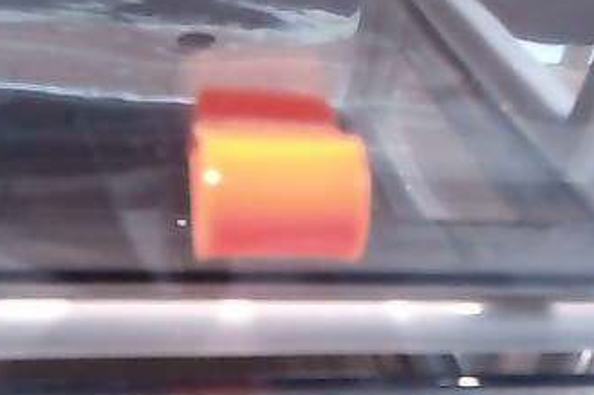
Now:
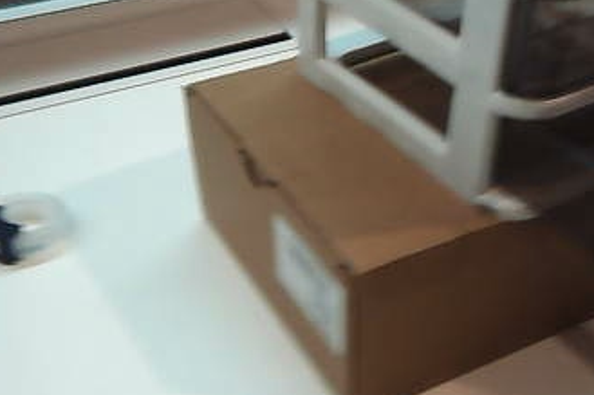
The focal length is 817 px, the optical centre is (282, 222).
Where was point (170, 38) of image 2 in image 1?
hidden
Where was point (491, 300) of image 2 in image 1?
out of view
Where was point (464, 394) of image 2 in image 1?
out of view
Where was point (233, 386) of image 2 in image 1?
out of view
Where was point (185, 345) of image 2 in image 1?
out of view
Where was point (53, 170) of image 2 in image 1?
out of view
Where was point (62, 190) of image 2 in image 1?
out of view
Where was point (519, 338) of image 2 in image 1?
out of view
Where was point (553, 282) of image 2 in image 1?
out of view
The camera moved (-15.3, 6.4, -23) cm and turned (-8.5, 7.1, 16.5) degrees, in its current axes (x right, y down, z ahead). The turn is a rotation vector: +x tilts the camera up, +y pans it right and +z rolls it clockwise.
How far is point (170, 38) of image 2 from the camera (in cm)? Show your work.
In image 1: hidden, so can't triangulate
Depth by eye ≈ 67.7 cm
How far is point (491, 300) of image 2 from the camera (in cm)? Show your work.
In image 1: out of view, so can't triangulate
Depth by eye ≈ 36.8 cm
